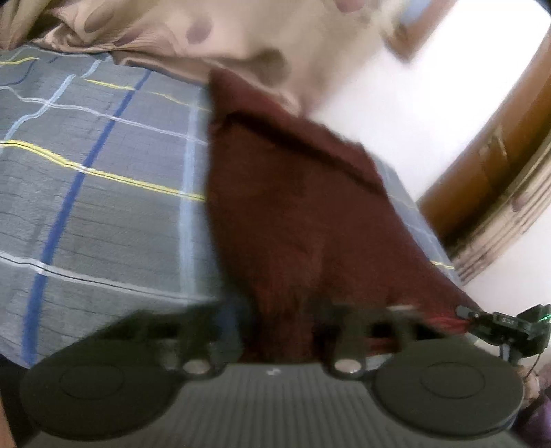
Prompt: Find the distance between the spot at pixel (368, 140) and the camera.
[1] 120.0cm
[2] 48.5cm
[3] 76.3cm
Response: 3

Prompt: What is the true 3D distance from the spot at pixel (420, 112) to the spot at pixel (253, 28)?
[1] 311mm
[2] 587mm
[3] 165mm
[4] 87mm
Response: 2

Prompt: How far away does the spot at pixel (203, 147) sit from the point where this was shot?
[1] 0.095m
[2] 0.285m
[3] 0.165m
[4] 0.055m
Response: 2

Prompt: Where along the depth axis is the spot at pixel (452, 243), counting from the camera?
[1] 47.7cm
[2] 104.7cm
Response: 2

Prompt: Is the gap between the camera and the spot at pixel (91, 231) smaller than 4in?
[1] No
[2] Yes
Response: 1

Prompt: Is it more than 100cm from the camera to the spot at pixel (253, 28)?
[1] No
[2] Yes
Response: 1

